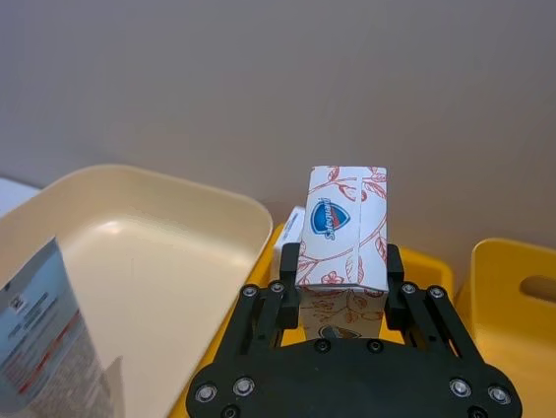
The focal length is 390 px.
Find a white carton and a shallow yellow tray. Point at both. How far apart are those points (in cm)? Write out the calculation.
White carton: pixel (341, 262), depth ~ 14.8 cm
Shallow yellow tray: pixel (545, 312), depth ~ 37.3 cm
Difference in the image plane ~ 23.4 cm
Depth difference = 37.3 - 14.8 = 22.5 cm
Straight-line distance = sqrt(difference in the image plane**2 + depth difference**2) = sqrt(23.4**2 + 22.5**2) = 32.5 cm
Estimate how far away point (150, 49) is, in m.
0.36
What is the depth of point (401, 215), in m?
0.38
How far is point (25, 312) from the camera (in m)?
0.20
